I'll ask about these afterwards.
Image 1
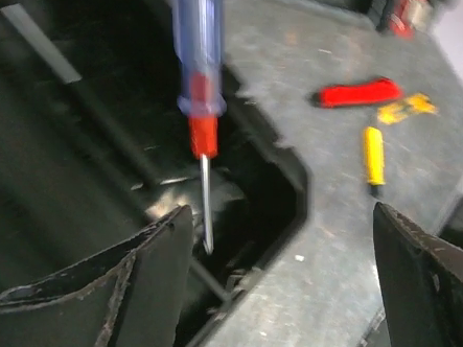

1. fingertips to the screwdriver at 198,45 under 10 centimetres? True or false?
True.
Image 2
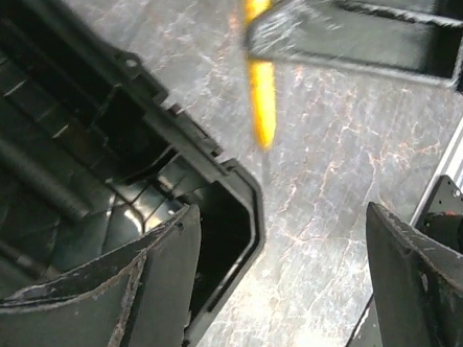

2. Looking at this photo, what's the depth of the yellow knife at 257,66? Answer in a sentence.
It's roughly 16.1 centimetres from the lens.
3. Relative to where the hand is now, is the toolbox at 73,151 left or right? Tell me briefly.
Should be left.
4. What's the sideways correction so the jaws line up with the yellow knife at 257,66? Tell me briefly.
From here, 1.0 centimetres left.
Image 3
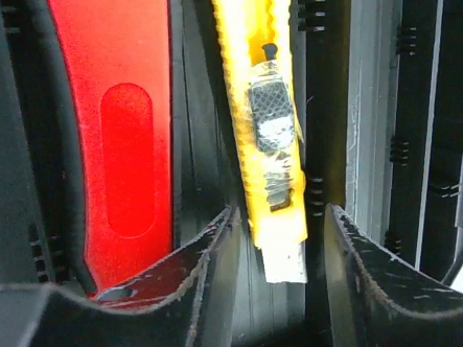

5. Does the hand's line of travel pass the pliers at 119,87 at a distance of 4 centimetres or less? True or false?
False.
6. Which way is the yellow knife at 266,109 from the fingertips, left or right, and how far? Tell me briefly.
About 0.5 centimetres left.
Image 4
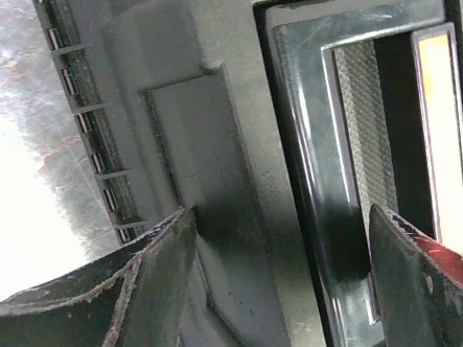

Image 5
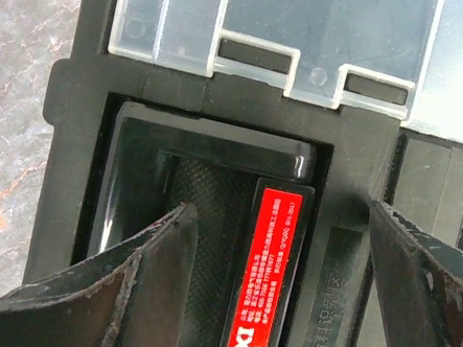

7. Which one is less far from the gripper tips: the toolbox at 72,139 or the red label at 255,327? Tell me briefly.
Looks like the red label.
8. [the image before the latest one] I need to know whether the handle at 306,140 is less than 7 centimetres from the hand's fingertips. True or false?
True.
